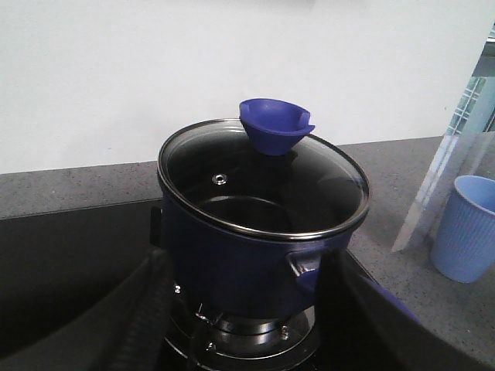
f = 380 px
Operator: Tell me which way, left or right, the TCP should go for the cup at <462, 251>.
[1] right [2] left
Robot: [1] right
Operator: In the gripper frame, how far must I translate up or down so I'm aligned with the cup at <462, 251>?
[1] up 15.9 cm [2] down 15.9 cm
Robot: [2] down 15.9 cm
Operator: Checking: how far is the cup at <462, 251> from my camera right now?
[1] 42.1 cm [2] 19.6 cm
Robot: [1] 42.1 cm
